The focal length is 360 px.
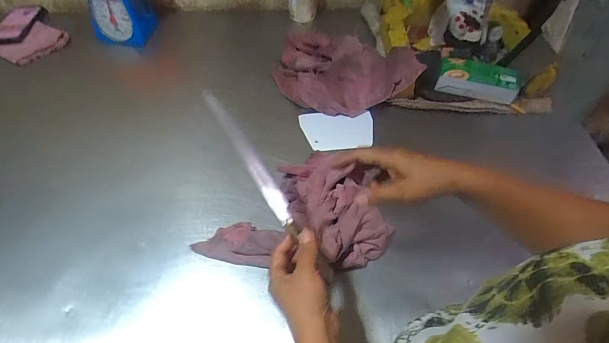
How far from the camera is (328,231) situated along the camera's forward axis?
0.539 meters

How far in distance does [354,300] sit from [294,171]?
225mm

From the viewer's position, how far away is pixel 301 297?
35.4cm

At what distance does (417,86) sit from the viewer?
75.9 cm

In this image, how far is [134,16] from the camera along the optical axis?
2.899 feet

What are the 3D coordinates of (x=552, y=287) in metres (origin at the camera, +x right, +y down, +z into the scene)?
(0.175, 0.082, 0.251)

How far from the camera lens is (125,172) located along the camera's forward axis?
0.664 m

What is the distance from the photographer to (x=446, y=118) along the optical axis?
744 mm

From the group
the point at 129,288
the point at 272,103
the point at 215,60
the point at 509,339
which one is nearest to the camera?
the point at 509,339

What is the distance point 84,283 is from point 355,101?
57.8 cm

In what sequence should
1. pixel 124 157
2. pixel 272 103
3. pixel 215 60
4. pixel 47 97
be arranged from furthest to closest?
1. pixel 215 60
2. pixel 47 97
3. pixel 272 103
4. pixel 124 157

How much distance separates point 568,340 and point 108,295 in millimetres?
563

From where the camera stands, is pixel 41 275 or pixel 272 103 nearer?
pixel 41 275

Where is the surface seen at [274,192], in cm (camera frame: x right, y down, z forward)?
(-3.6, 2.6, 43.0)

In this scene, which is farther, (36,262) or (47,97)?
(47,97)

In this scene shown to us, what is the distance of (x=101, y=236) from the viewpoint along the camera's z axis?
1.905 feet

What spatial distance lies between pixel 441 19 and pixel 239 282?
0.691m

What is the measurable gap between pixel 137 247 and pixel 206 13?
0.687 meters

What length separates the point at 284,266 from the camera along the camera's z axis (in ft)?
1.361

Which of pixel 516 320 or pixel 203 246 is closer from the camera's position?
pixel 516 320

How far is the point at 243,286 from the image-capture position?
543 mm

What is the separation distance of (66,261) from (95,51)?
66.3 centimetres

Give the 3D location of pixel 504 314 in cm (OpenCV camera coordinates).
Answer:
(15.2, 10.9, 27.1)
